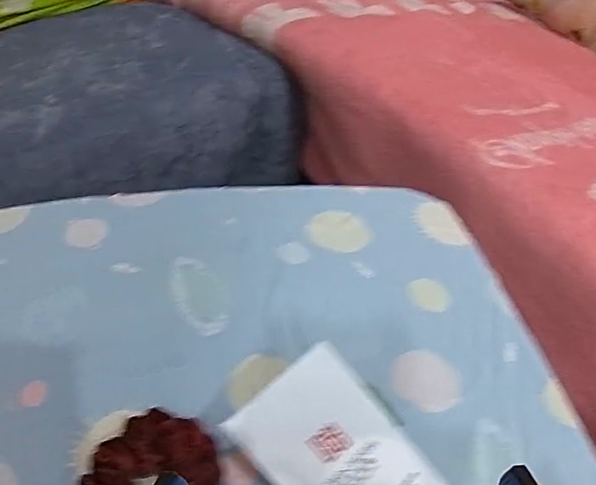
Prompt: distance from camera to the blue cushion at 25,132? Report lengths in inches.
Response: About 20.2 inches.

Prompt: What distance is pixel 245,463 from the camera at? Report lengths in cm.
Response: About 26.8 centimetres.

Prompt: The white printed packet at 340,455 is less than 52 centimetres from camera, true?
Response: Yes.

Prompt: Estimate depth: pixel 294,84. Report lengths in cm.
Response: About 69.9 centimetres.

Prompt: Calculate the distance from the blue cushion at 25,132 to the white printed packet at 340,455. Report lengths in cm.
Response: About 47.8 centimetres.

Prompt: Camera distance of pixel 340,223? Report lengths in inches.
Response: About 17.2 inches.

